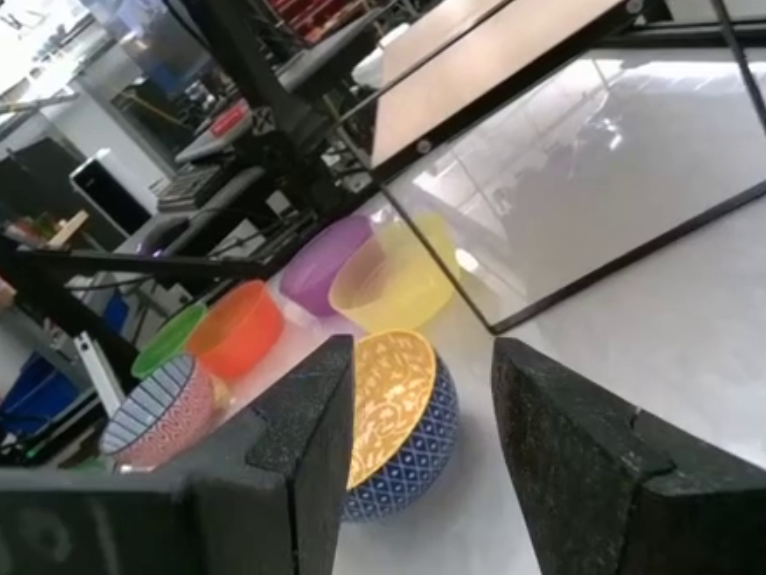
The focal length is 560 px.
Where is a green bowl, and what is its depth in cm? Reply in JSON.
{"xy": [174, 332], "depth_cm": 75.5}
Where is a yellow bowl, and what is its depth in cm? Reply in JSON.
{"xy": [390, 289], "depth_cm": 50.5}
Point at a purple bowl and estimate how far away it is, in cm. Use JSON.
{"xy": [320, 259], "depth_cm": 64.0}
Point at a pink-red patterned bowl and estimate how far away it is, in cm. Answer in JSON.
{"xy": [161, 420], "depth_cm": 53.1}
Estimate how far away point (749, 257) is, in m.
0.34
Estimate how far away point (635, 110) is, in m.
0.55
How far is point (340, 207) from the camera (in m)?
0.85
